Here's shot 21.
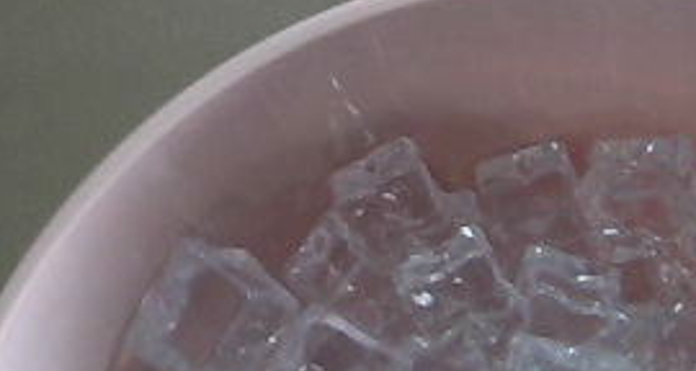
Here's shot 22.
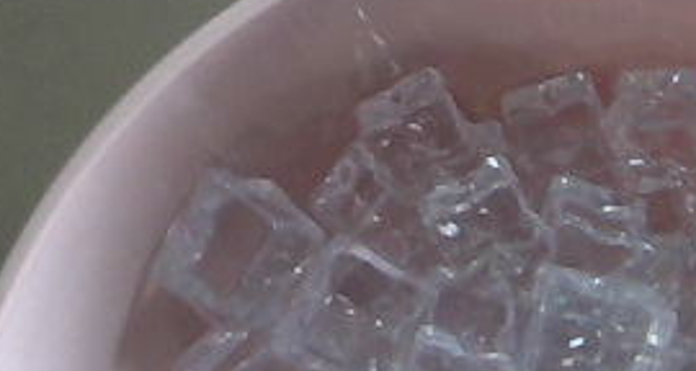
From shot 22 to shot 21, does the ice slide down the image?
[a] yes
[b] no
a
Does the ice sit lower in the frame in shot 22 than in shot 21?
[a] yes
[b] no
b
